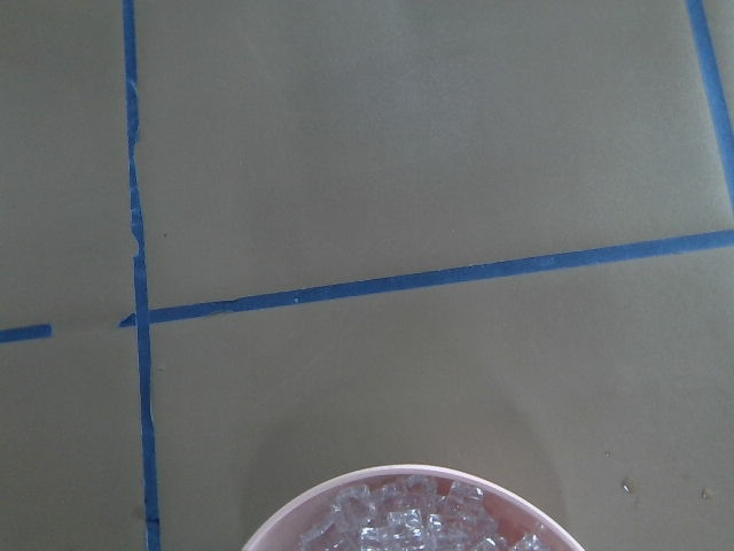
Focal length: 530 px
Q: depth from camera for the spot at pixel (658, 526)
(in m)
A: 0.318 m.
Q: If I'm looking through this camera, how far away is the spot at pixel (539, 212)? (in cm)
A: 35.1 cm.
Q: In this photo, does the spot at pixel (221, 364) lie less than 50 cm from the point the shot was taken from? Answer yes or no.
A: Yes.
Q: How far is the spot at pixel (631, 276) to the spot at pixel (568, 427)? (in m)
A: 0.104 m.
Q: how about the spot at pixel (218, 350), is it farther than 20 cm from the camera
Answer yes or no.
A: Yes.
